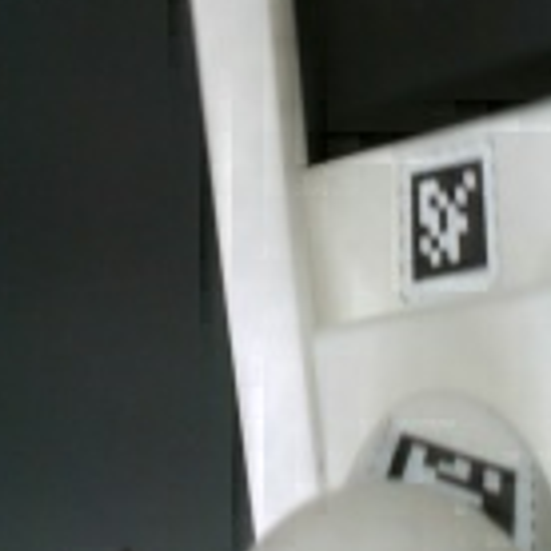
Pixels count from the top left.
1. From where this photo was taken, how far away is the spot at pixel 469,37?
~18cm
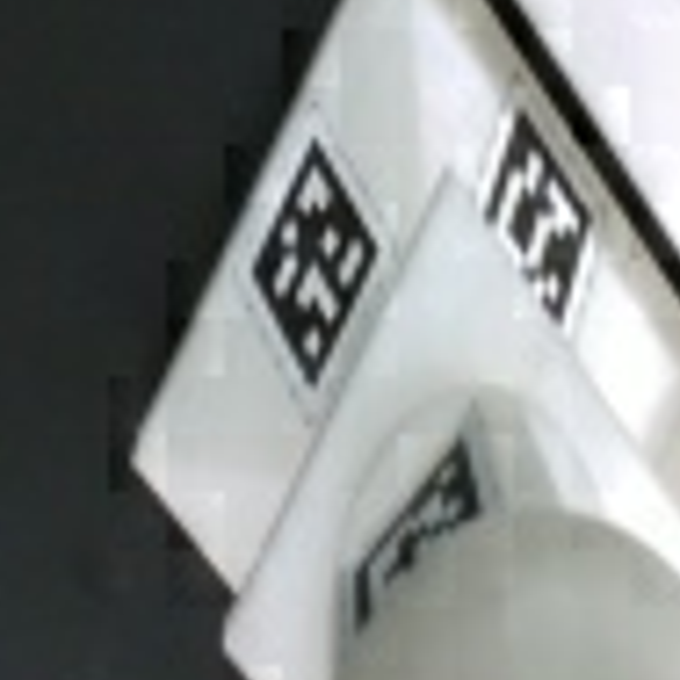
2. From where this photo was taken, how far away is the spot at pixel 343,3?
~22cm
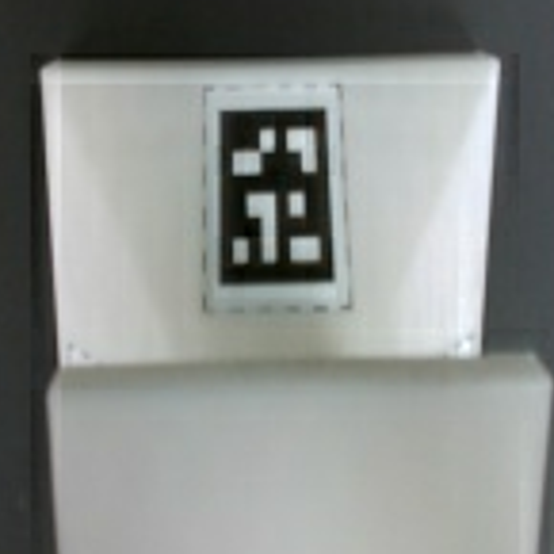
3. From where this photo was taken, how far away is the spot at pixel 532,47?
~13cm
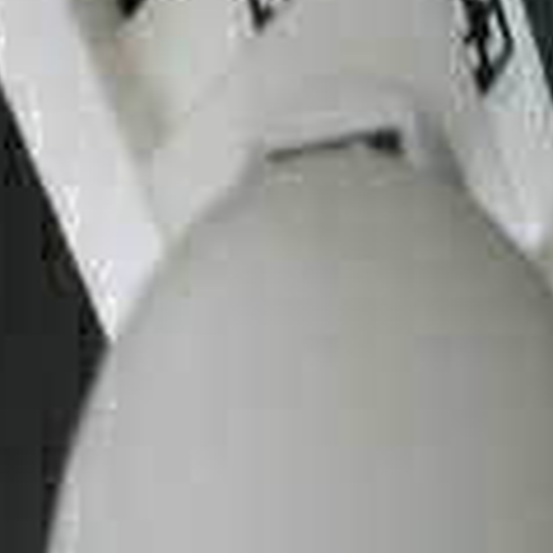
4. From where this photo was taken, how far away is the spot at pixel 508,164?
~17cm
